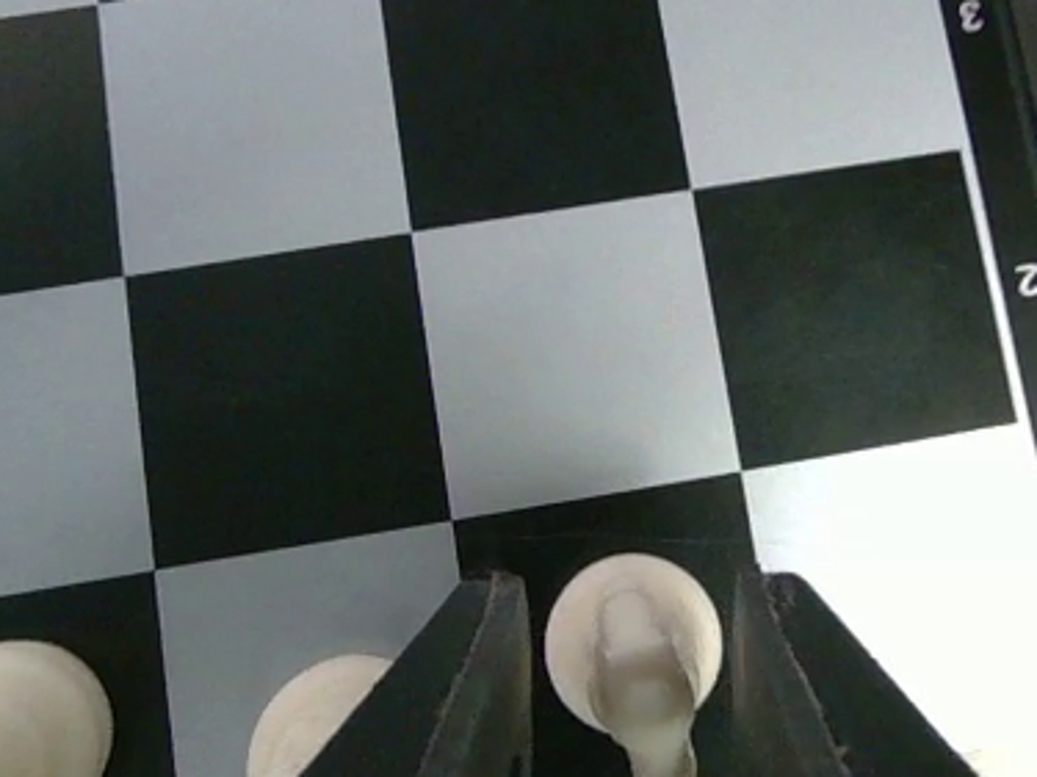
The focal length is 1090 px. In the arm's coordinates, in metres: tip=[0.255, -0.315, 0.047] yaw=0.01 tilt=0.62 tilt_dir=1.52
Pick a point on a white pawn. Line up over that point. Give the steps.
White pawn: pixel (631, 637)
Spot straight below the gripper: (633, 637)
Error right in the picture ≈ 0.000 m
Error up in the picture ≈ 0.000 m
Picture right, in the arm's axes = (cos(yaw), sin(yaw)) = (cos(0.01), sin(0.01)) = (1.000, 0.010)
Picture up, in the arm's axes = (-sin(yaw), cos(yaw)) = (-0.010, 1.000)
Move = error right · picture right + error up · picture up = 0.000 · (1.000, 0.010) + 0.000 · (-0.010, 1.000) = (0.000, 0.000) m
New position = tip + move = (0.255, -0.315) + (0.000, 0.000) = (0.255, -0.315) m
Length of the move = √(0.000² + 0.000²) = 0.000 m
Already lined up (within 0.02 m)? 0.000 < 0.02, so yes
